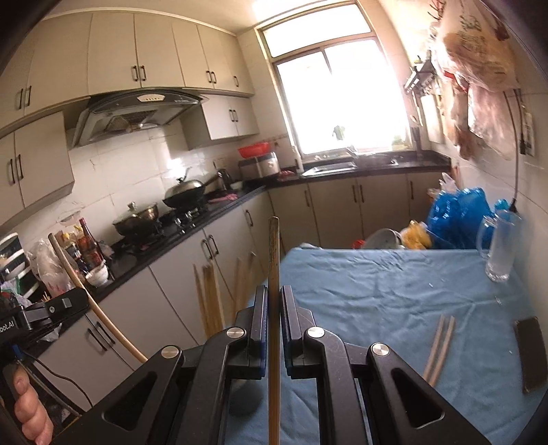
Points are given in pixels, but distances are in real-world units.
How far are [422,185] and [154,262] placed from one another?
5.380ft

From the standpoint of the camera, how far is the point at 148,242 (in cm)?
103.3

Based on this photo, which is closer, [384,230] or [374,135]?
[384,230]

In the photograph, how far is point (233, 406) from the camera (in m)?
0.21

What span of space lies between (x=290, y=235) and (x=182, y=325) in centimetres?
117.5

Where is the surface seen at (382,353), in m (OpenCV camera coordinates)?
(0.042, 0.044, 0.062)

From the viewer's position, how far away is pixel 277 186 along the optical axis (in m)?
1.66

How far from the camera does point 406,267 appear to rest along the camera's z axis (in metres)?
0.44

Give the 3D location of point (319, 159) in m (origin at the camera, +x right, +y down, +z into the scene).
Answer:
(0.492, -0.763, 1.953)

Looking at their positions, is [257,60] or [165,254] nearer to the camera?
[165,254]

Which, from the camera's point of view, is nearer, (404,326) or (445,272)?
(404,326)

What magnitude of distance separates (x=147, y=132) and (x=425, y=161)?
6.918 feet

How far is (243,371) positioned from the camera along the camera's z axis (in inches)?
2.53

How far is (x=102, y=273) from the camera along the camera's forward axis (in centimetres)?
67.6

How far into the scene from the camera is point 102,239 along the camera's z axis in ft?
3.40

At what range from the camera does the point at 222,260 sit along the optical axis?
49.97 inches

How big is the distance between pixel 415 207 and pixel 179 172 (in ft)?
6.03

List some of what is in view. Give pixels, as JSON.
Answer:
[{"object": "dark flat phone", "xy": [530, 352]}, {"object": "clear glass mug", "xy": [500, 251]}]
